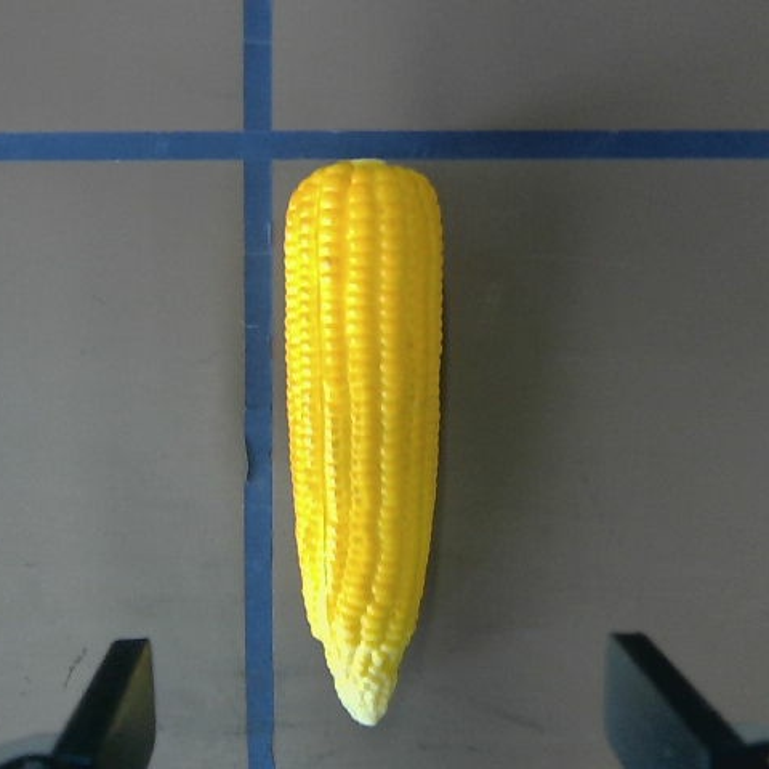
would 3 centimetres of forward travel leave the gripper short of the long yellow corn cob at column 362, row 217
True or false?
True
